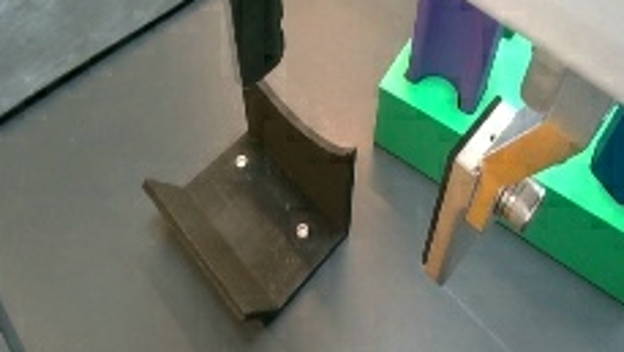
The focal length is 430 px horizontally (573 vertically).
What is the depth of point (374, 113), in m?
0.40
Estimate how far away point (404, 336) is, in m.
0.31
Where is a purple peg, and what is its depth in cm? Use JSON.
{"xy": [453, 42], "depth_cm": 32.4}
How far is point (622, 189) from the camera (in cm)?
29.4
